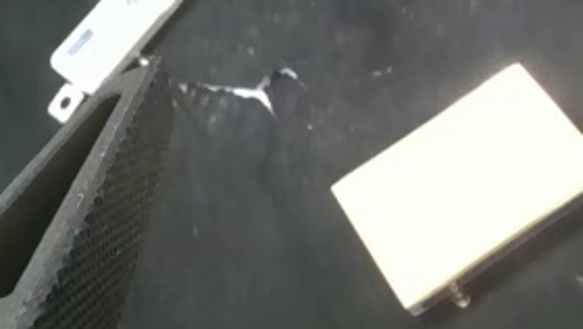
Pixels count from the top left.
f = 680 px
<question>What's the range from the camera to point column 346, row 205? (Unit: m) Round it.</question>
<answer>0.28 meters.</answer>
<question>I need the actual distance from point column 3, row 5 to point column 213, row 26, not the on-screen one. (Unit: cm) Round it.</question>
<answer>15 centimeters.</answer>
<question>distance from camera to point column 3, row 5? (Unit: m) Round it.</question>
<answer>0.44 meters.</answer>
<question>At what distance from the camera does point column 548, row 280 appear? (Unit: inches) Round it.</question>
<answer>10 inches.</answer>
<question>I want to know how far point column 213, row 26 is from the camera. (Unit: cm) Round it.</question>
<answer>37 centimeters.</answer>
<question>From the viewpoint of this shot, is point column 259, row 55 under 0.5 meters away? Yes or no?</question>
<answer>Yes.</answer>
